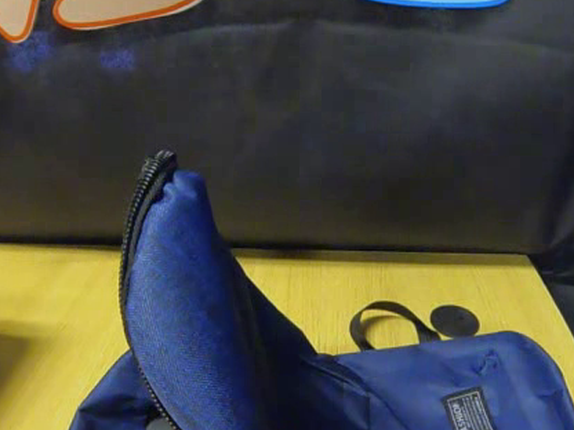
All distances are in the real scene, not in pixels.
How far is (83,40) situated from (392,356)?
1.368 ft

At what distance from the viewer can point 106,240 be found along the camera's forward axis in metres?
0.539

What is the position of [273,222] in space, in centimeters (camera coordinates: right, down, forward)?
(-1.4, 0.9, 48.3)

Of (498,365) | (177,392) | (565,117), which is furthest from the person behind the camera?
(565,117)

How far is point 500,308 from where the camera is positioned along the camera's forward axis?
0.420 metres

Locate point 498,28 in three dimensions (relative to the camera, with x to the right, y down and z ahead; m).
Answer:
(0.182, -0.190, 0.322)

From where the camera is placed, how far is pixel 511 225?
0.454 m

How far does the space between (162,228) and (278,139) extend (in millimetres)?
317

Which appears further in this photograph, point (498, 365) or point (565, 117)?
point (565, 117)

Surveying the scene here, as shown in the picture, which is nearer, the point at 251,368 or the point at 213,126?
the point at 251,368

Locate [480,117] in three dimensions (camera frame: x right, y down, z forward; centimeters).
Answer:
(18.0, -10.8, 37.8)

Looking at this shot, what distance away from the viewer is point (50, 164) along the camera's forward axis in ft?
1.484

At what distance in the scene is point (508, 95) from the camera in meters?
0.360

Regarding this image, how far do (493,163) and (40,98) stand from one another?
465mm

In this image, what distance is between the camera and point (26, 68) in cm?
37.1

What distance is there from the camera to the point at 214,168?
17.45 inches

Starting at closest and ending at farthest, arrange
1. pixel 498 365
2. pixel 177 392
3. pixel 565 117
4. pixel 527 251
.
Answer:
pixel 177 392 → pixel 498 365 → pixel 565 117 → pixel 527 251

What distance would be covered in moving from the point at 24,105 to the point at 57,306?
0.881 feet

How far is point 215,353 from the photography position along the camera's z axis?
10.7 cm

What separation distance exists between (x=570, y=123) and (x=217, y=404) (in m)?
0.434

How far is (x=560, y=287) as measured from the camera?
48.7cm

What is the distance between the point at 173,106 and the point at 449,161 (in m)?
0.272
